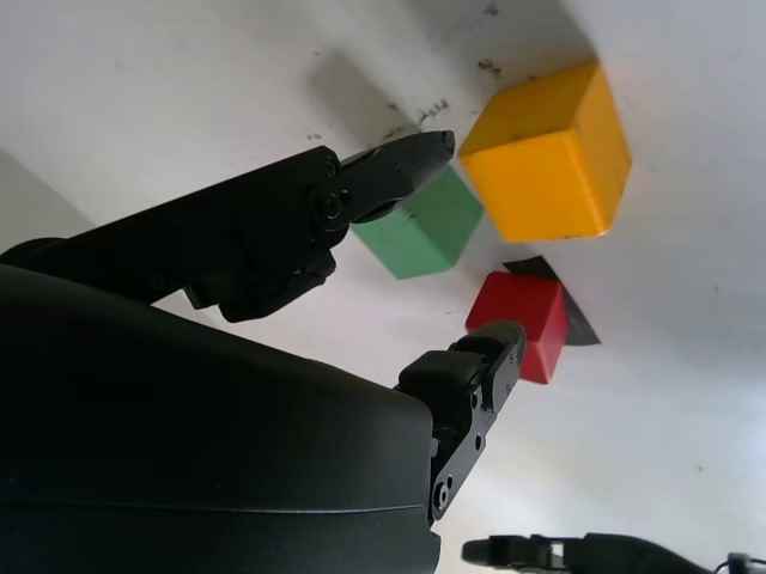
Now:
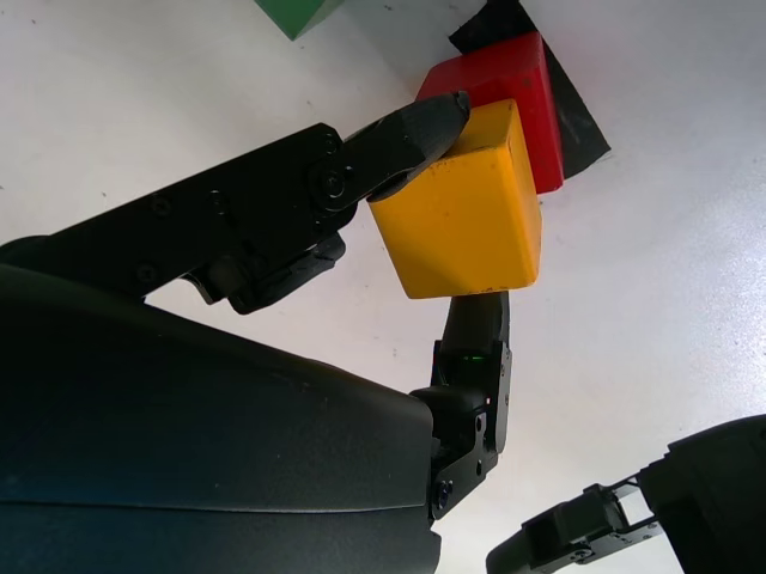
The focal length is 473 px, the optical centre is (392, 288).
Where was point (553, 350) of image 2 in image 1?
[553, 418]
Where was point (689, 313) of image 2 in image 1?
[649, 430]
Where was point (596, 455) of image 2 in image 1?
[578, 477]
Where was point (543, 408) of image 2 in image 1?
[543, 443]
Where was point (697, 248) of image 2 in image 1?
[656, 402]
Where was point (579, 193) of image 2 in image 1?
[579, 354]
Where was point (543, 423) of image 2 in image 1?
[542, 451]
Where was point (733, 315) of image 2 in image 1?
[679, 439]
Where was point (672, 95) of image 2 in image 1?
[644, 331]
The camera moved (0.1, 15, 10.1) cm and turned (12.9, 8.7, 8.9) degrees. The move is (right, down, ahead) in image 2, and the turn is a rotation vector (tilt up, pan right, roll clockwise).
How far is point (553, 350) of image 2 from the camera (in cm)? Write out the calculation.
In image 1: (553, 418)
Lens distortion: small
Without the rotation = (553, 418) rotated by (-12.9, -8.7, -8.9) degrees = (513, 510)
Parallax in y = 510 - 350 = 160 px
Pixels from centre = 510 - 288 = 222 px
Depth = (focal length * move down - pixels from centre * move ahead) / parallax = (473 * 15 - 222 * 10.1) / 160 = (7095 - 2242.2) / 160 = 4852.8 / 160 = 30.3 cm
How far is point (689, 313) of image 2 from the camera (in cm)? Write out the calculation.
In image 1: (649, 430)
Lens distortion: small
Without the rotation = (649, 430) rotated by (-12.9, -8.7, -8.9) degrees = (607, 502)
Parallax in y = 502 - 313 = 189 px
Pixels from centre = 502 - 288 = 214 px
Depth = (focal length * move down - pixels from centre * move ahead) / parallax = (473 * 15 - 214 * 10.1) / 189 = (7095 - 2161.4) / 189 = 4933.6 / 189 = 26.1 cm
